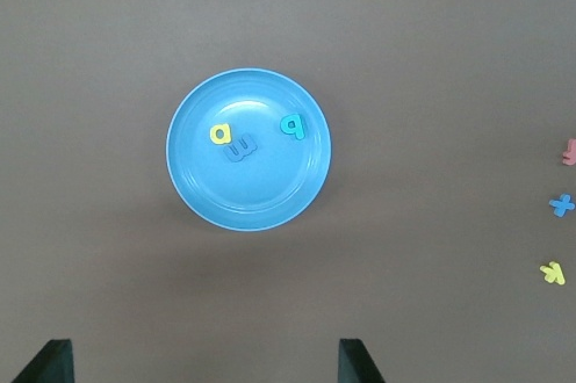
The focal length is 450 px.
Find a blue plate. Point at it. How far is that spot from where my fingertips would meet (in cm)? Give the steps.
Where the fingertips would meet: at (207, 349), depth ≈ 16.4 cm
Blue plate: at (249, 136), depth ≈ 55.6 cm
Ahead = object depth - fingertip depth = 55.6 - 16.4 = 39.2 cm
Right of the fingertips ≈ 2.7 cm
Down from the fingertips ≈ -11.5 cm
Distance = sqrt(ahead^2 + right^2 + down^2) = sqrt(39.2^2 + 2.7^2 + (-11.5)^2) = 40.9 cm
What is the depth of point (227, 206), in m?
0.57
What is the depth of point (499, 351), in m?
0.62
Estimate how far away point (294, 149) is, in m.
0.56
